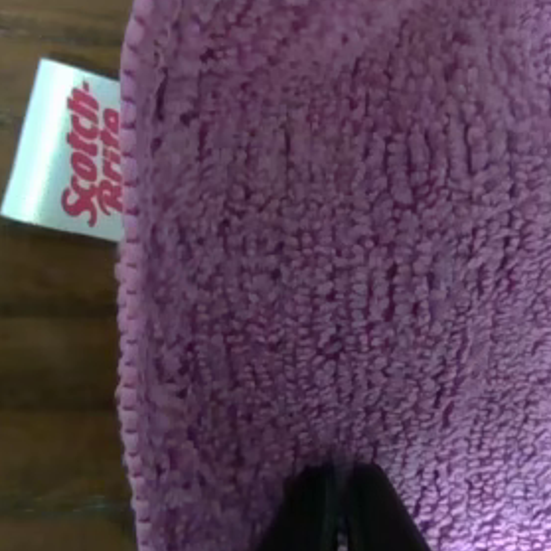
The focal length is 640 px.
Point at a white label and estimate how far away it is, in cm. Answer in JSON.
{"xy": [64, 190], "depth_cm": 8.2}
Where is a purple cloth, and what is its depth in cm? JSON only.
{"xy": [538, 257], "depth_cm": 10.0}
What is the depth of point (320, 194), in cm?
9.0
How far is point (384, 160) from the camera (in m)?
0.092
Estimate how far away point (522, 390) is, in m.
0.101
